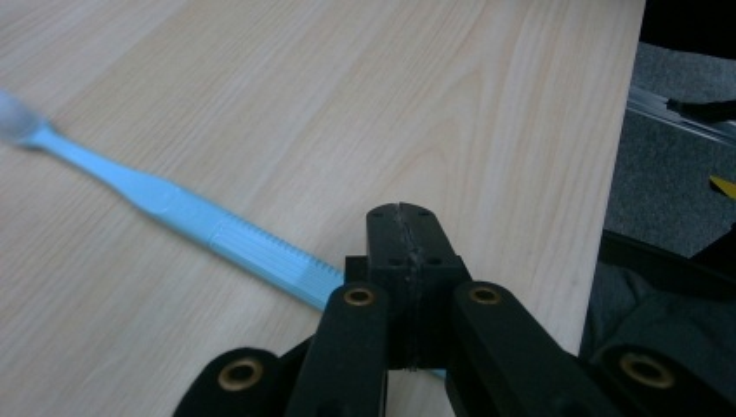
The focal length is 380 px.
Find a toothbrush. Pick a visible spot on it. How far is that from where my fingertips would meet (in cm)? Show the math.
Where the fingertips would meet: at (400, 233), depth ~ 11.4 cm
Toothbrush: at (242, 242), depth ~ 11.3 cm
Forward = object depth - fingertip depth = 11.3 - 11.4 = -0.1 cm
Right of the fingertips ~ -4.7 cm
Down from the fingertips ~ 0.3 cm
Straight-line distance = sqrt(forward**2 + right**2 + down**2) = sqrt((-0.1)**2 + (-4.7)**2 + 0.3**2) = 4.7 cm
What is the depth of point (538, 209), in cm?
13.0
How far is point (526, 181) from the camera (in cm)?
13.5
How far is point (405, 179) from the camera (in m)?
0.131
